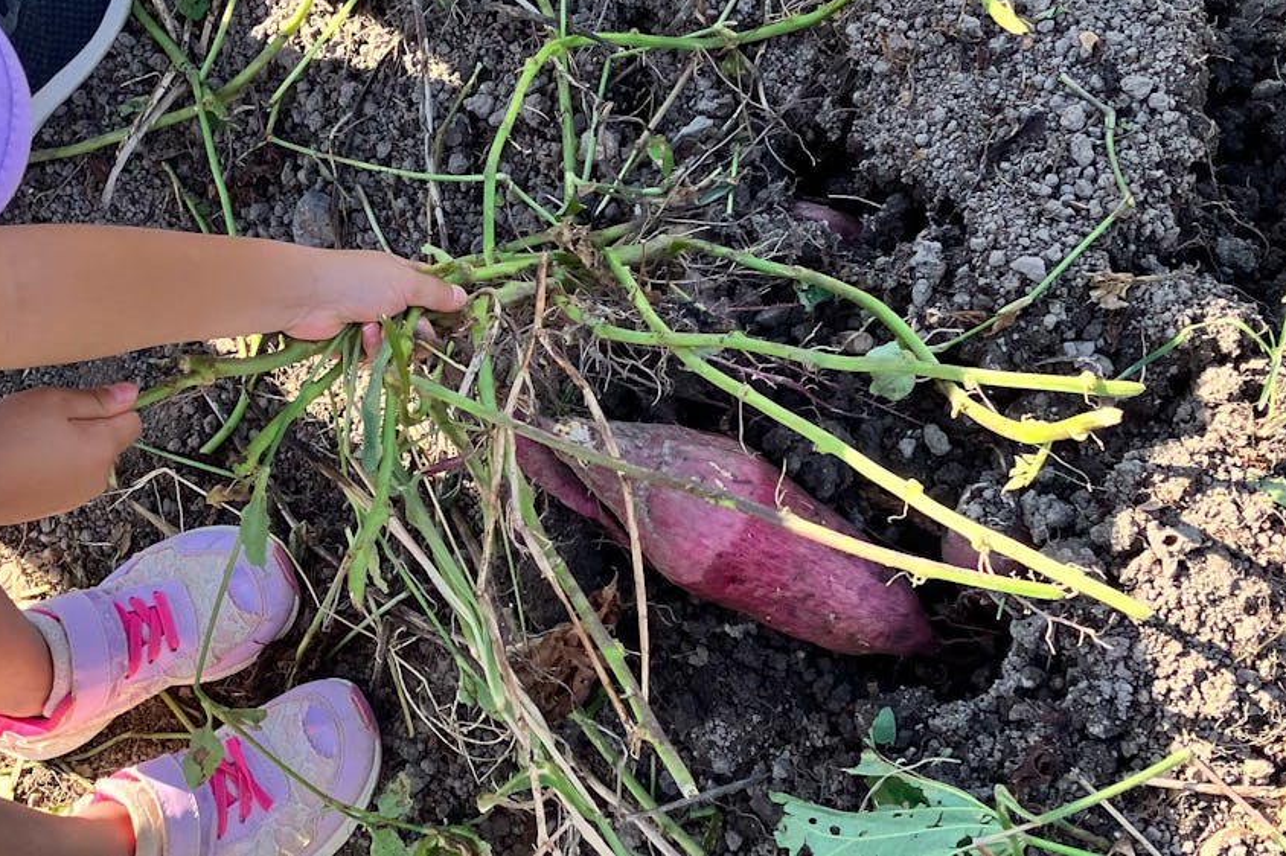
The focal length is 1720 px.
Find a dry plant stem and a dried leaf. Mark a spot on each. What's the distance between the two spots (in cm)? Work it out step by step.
Dry plant stem: at (745, 506), depth ~ 62.8 cm
Dried leaf: at (564, 661), depth ~ 83.4 cm
Offset in the image plane ~ 10.6 cm
Depth offset = 83.4 - 62.8 = 20.6 cm
Total distance = sqrt(offset in the image plane**2 + depth offset**2) = sqrt(10.6**2 + 20.6**2) = 23.2 cm
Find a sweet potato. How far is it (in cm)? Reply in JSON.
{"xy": [736, 538], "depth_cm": 76.2}
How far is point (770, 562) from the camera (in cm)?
76.5
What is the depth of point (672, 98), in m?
0.849
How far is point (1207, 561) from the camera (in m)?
0.713
